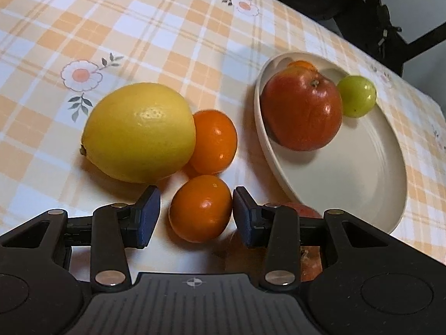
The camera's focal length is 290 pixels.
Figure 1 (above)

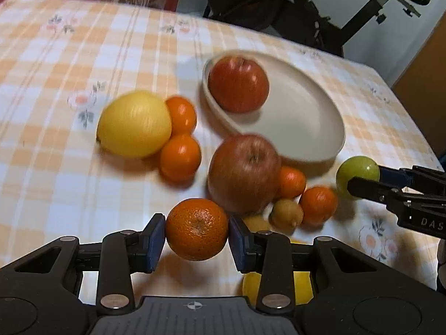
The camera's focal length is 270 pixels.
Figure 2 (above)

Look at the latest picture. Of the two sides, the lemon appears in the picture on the left.
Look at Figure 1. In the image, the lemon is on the left.
